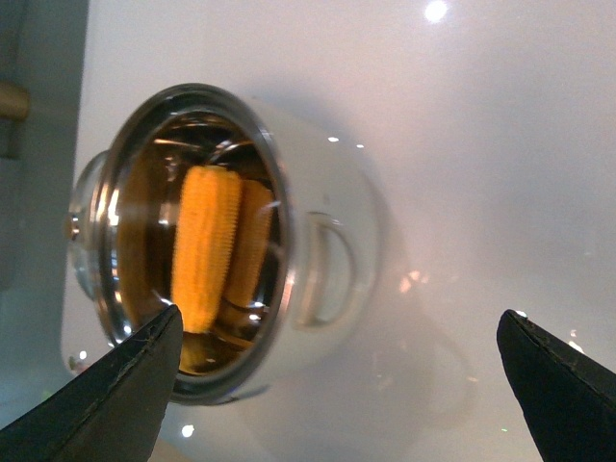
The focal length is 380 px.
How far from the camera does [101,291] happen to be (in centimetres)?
34.6

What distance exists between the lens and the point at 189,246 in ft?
1.01

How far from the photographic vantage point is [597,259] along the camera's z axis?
0.866 feet

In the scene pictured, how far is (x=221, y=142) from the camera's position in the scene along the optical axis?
368mm

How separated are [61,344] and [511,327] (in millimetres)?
791

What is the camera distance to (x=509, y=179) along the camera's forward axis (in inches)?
11.61

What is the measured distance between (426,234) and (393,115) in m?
0.11

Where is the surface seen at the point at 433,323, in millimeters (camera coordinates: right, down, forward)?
(105, 74, 321)

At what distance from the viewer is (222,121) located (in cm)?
31.9

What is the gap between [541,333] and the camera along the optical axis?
0.290ft

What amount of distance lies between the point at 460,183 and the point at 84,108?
0.61 m

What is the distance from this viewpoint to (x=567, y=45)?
27.7 cm

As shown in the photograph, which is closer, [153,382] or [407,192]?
[153,382]

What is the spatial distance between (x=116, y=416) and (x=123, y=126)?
0.31 meters

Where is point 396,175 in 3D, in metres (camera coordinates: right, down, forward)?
(0.079, -0.054, 0.343)

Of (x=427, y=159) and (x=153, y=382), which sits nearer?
(x=153, y=382)

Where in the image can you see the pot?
(327, 173)

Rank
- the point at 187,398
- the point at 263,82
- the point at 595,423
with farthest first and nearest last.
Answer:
1. the point at 263,82
2. the point at 187,398
3. the point at 595,423
